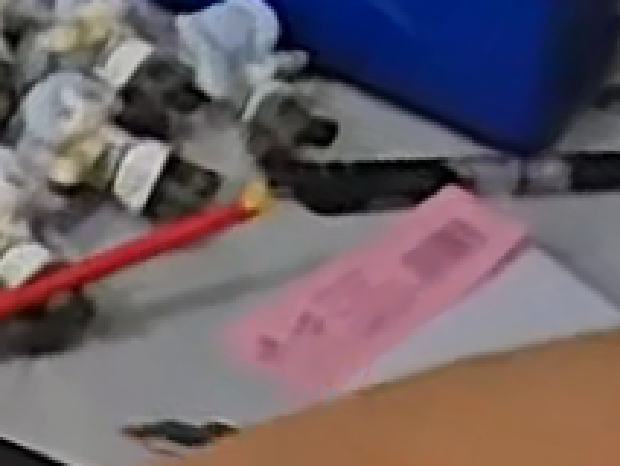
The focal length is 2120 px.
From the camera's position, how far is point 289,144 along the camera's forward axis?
1.987 feet

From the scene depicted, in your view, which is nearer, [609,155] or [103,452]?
[103,452]

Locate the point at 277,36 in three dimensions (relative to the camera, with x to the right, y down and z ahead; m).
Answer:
(-0.009, -0.057, 0.616)

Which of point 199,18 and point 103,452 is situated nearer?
point 103,452

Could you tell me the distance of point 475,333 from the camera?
0.57 metres

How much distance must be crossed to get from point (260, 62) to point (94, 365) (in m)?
0.11

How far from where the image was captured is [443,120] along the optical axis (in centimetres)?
61.8

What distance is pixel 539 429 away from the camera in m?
0.38

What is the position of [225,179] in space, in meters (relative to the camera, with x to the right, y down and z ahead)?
(-0.024, -0.015, 0.600)

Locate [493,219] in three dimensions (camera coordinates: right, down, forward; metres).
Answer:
(0.050, -0.004, 0.584)

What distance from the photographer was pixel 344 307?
0.57 meters

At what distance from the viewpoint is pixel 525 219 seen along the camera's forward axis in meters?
0.59

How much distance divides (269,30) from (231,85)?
0.066ft

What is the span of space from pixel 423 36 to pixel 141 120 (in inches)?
3.30

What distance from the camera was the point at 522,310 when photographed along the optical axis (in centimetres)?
56.9

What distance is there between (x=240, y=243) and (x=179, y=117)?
0.04m

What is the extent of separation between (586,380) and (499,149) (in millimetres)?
228

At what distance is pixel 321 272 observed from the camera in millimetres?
580

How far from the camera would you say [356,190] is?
23.83 inches

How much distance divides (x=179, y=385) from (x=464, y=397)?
0.587 ft
